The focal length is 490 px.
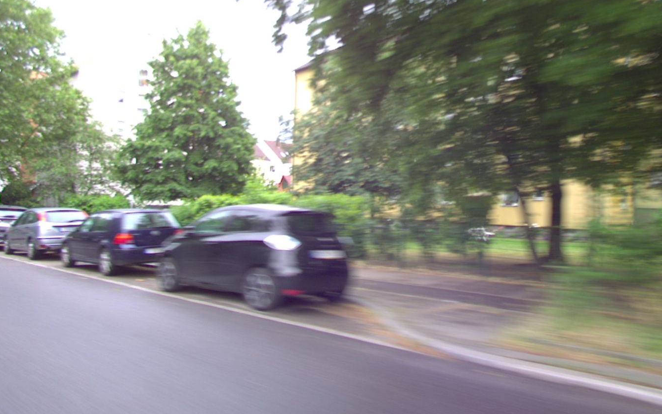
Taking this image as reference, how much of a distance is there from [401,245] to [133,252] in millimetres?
7022

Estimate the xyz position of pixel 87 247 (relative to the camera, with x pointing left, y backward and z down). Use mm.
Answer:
(5634, -11735, 911)

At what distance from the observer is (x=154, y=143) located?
99.9 feet

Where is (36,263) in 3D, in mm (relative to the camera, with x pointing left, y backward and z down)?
(8063, -13976, 1502)

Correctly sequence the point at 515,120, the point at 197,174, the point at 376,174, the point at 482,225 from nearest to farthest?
the point at 515,120, the point at 482,225, the point at 376,174, the point at 197,174

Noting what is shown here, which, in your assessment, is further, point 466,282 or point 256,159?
point 256,159

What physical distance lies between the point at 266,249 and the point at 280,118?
1928 cm

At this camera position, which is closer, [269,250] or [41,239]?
[269,250]

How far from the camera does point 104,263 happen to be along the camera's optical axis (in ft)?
36.3

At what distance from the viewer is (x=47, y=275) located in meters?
11.1

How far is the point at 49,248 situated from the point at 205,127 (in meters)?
17.7

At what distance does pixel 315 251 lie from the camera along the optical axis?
721 cm

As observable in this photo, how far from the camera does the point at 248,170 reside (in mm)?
33200

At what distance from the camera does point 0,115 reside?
99.3 ft

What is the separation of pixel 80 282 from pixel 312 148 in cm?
1611

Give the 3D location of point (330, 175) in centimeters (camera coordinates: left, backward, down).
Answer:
(0, -2485, -157)

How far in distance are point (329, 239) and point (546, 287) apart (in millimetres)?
5702

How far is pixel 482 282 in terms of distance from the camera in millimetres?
11322

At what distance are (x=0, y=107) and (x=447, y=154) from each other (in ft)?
97.8

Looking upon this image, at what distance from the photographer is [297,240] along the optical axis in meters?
7.09

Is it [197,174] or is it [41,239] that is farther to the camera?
[197,174]

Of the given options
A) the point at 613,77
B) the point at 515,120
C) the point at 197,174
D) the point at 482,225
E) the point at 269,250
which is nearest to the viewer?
the point at 269,250

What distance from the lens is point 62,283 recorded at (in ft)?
32.7
